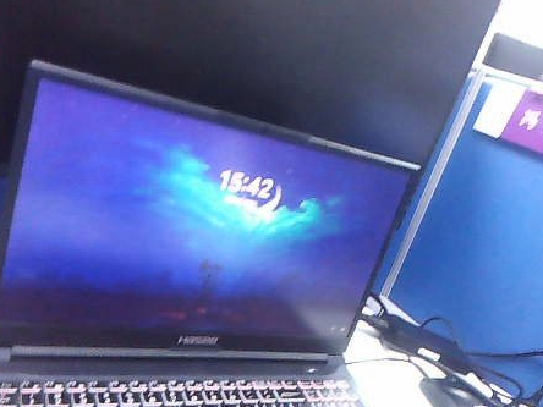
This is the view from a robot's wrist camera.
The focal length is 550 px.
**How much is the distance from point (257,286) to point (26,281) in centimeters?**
19.9

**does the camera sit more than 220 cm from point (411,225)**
no

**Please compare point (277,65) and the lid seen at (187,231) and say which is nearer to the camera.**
lid seen at (187,231)

